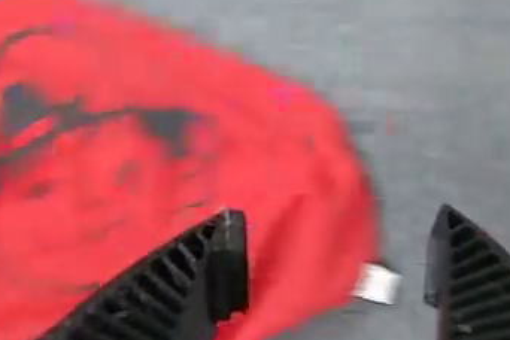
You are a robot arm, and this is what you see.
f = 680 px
Find the depth of the little white tag.
Answer: Somewhere near 33.4 centimetres.
Could you tell me the width of the little white tag?
Answer: About 2.0 centimetres.
